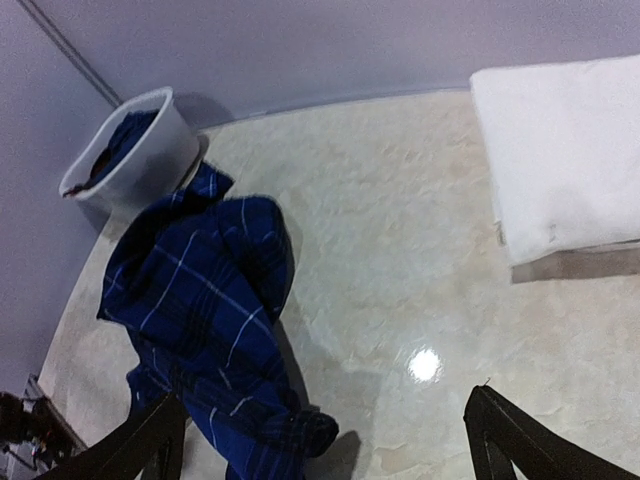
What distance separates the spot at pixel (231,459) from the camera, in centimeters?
Estimated at 21 centimeters.
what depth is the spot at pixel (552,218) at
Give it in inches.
10 inches or so.
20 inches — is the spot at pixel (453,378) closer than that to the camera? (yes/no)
Yes.
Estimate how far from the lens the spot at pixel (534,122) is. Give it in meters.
Close to 0.29 meters.
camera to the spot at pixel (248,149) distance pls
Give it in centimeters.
Estimated at 62 centimeters.
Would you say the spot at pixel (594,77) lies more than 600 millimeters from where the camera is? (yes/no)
No.
